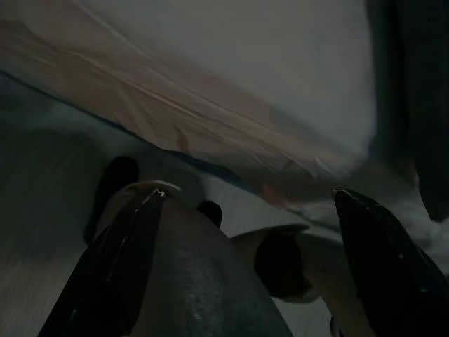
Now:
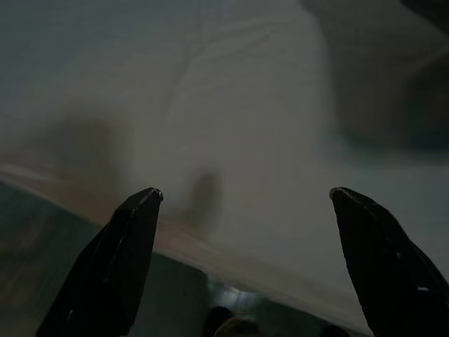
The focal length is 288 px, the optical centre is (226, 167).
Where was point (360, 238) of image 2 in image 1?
on the gripper
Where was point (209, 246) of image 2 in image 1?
[109, 30]
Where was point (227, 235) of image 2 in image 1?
[133, 21]
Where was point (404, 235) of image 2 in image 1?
on the gripper
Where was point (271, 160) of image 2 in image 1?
out of view
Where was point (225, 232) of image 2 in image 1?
[130, 15]
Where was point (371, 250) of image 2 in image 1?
on the gripper
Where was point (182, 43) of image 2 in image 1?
out of view
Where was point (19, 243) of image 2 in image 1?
out of view
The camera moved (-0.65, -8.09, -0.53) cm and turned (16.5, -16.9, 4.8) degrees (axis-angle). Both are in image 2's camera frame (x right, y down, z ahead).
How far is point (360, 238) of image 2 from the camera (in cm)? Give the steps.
Same point in image 1: it moves with the camera, so can't triangulate
Depth by eye ≈ 8.6 cm
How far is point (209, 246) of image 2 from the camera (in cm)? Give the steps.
Same point in image 1: (109, 30)
Lens distortion: small
With the camera's turn undone = (109, 30) rotated by (-16.5, 16.9, -4.8) degrees = (199, 133)
Disparity in y = 133 − 246 = -113 px
Pixels from centre = 133 − 167 = -34 px
Depth = (focal length × move down − pixels from centre × move ahead) ÷ disparity = (288 × (-8.09) − (-34) × (-0.53)) ÷ (-113) = (-2329.92 − 18.02) ÷ (-113) = -2347.94 ÷ (-113) = 20.8 cm
